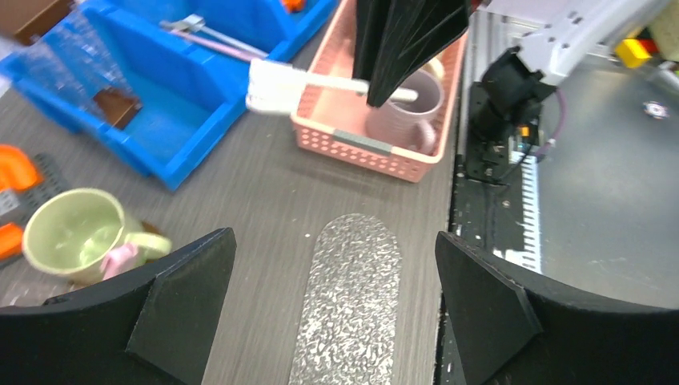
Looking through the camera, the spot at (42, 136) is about 50.4 cm away.
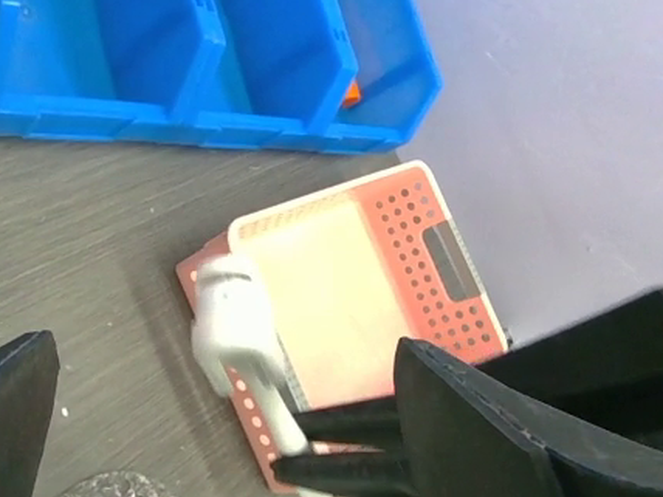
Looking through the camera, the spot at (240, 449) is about 50.2 cm away.
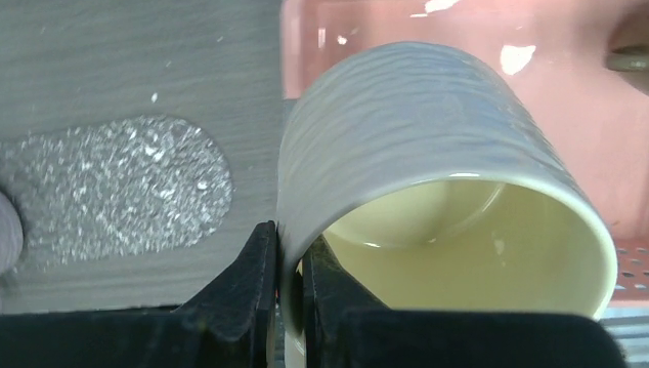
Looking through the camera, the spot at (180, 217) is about 37.5 cm away.
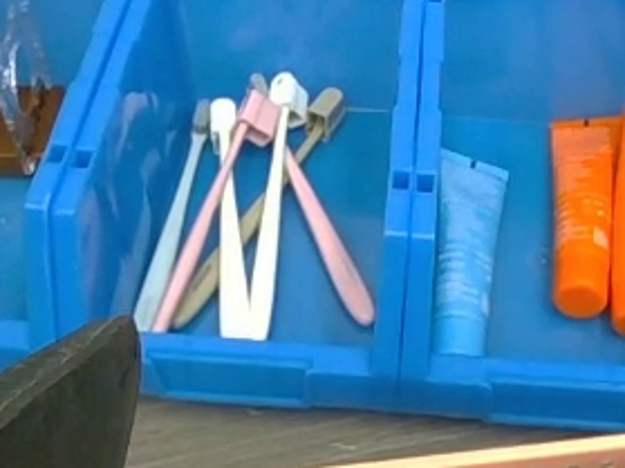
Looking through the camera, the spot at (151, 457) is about 46.8 cm away.
